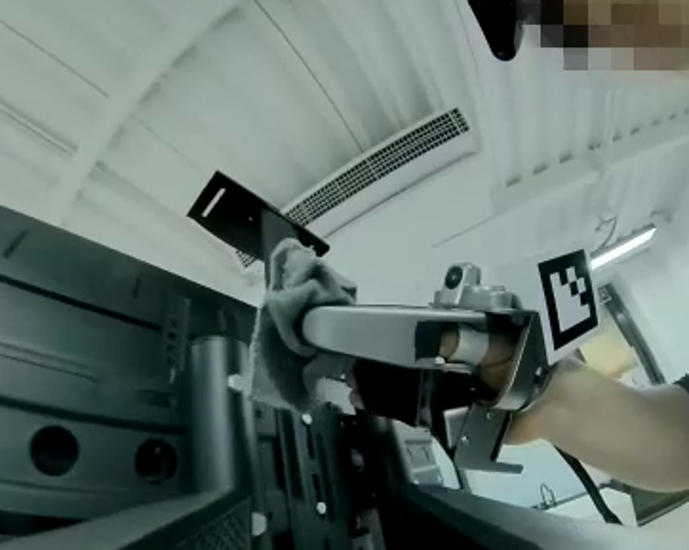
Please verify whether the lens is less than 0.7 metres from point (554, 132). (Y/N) N
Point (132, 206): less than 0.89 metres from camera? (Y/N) N
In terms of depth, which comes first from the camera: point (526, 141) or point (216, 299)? point (216, 299)
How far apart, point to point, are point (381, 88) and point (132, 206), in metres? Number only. 1.47
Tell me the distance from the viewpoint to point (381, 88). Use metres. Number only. 1.39
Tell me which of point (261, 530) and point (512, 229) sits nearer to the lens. point (261, 530)
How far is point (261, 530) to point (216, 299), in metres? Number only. 0.37
